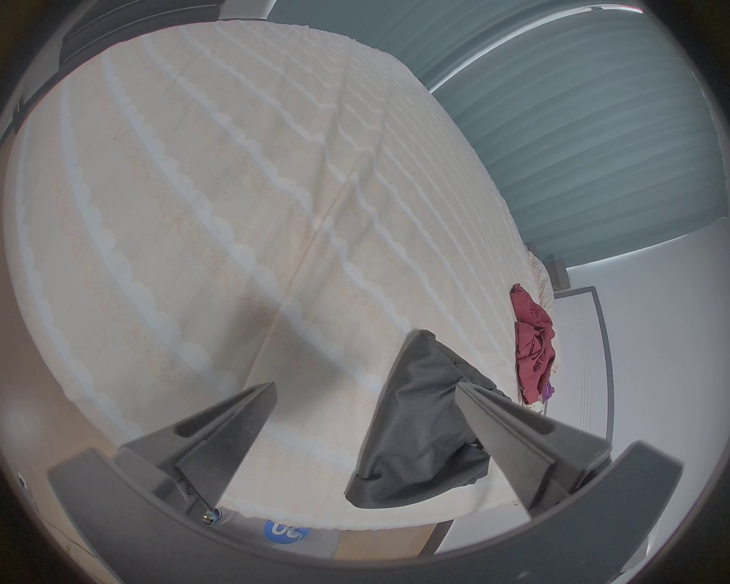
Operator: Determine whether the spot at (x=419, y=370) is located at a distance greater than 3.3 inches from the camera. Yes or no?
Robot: Yes.
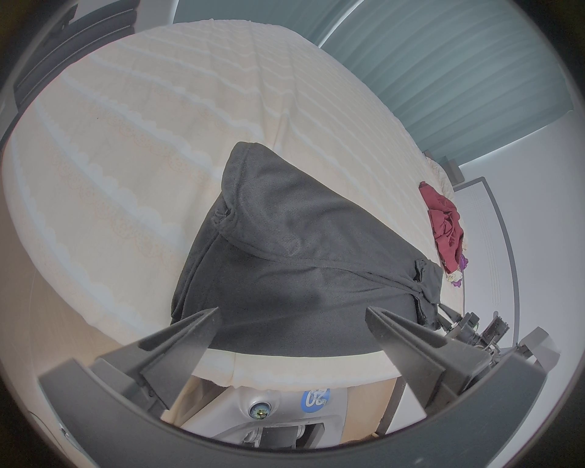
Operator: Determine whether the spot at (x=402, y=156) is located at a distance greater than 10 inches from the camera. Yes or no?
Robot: Yes.
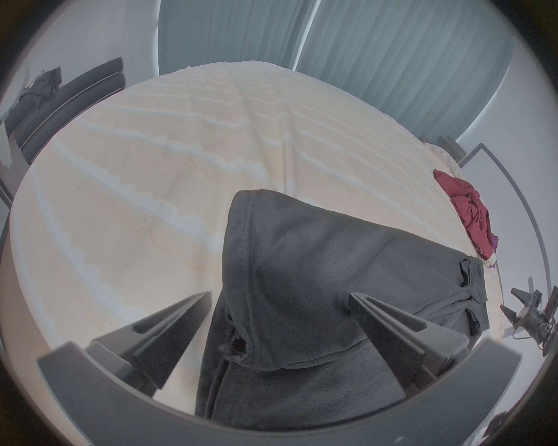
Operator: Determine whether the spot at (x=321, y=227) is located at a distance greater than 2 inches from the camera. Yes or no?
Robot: Yes.
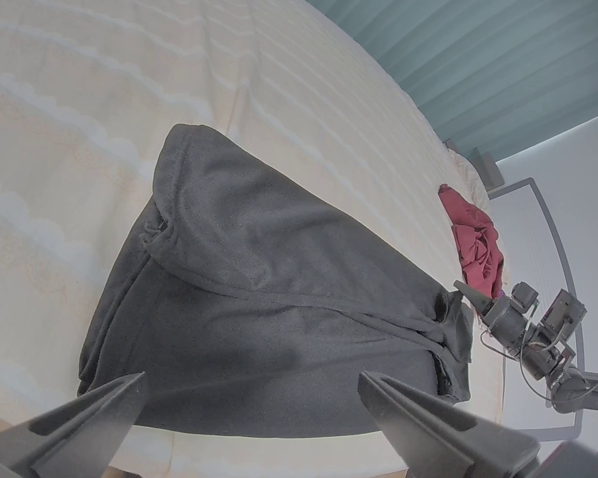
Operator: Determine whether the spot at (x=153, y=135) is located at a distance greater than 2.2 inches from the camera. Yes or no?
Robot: Yes.
